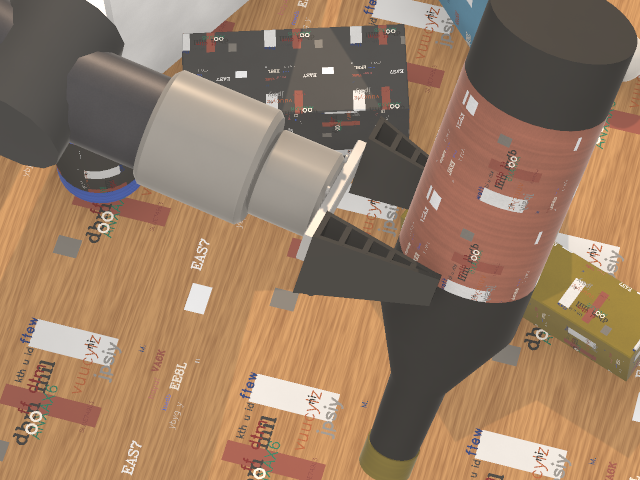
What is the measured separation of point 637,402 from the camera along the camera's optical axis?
1.703m

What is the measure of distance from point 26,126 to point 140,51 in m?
0.433

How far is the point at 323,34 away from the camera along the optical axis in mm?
1751

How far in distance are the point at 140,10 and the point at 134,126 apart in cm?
39.7

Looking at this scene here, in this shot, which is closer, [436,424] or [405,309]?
[405,309]

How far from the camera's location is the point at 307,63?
1741 mm

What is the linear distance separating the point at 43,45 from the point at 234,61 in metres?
0.400

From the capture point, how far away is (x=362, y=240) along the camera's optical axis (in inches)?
52.24

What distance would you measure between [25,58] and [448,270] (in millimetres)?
244

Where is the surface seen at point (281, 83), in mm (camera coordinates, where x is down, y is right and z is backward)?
(-104, -26, -1735)

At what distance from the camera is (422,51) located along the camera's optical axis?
5.995 feet

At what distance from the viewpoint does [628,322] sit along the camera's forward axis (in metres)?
1.687

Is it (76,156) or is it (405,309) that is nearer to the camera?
(405,309)

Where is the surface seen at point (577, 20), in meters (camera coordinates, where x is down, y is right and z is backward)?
(-0.107, 0.126, -1.281)

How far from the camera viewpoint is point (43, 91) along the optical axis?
134.7 centimetres

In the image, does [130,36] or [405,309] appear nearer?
[405,309]

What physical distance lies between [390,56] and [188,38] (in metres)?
0.136

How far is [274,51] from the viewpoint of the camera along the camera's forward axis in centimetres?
174.6

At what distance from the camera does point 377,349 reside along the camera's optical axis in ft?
5.660

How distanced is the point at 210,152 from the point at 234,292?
412 mm

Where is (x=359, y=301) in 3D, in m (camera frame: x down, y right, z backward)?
(0.041, 0.026, -1.741)
